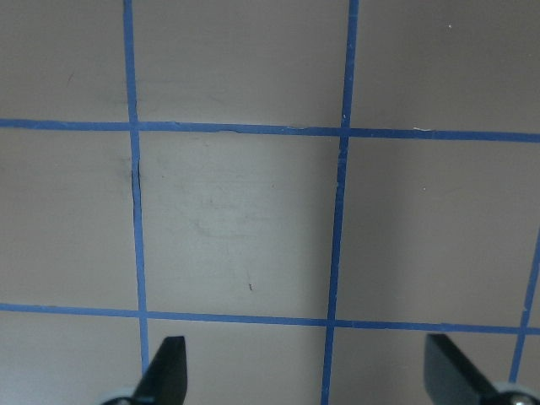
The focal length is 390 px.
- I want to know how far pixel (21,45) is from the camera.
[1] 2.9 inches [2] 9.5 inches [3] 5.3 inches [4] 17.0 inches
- 4
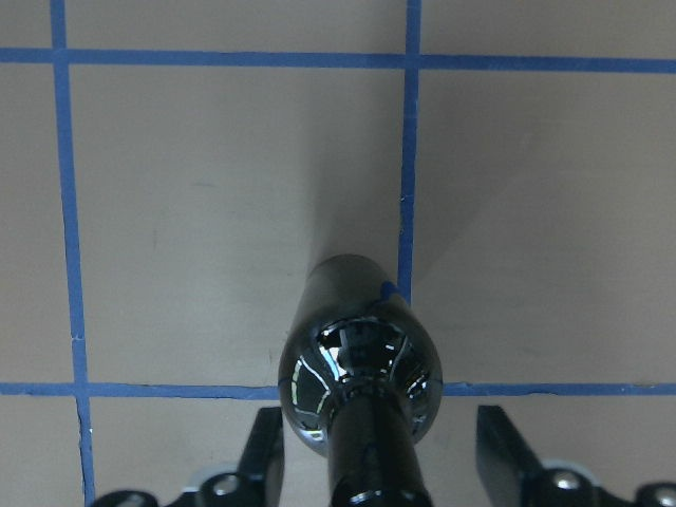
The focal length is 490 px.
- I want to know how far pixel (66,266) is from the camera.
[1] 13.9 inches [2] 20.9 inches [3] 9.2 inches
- 1
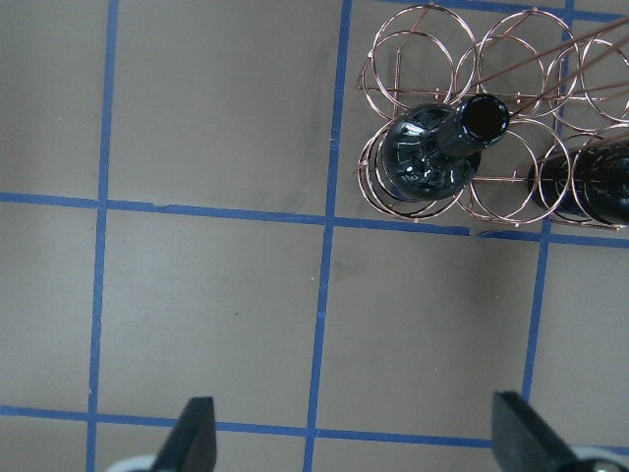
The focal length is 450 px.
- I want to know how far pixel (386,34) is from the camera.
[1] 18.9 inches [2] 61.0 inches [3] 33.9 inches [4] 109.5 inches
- 1
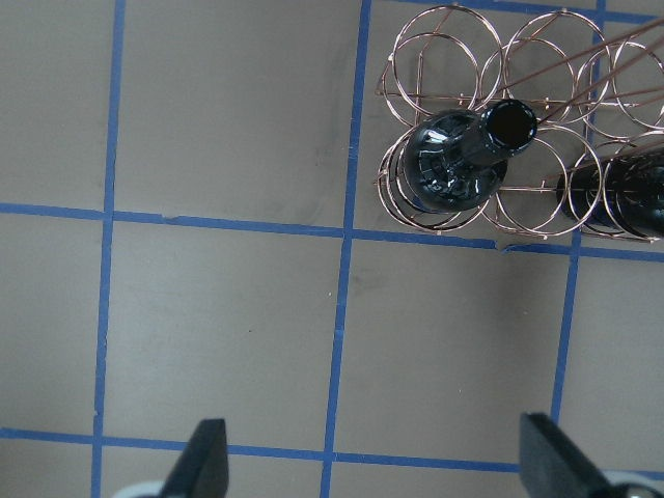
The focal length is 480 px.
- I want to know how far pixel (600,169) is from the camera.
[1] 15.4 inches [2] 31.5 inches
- 1
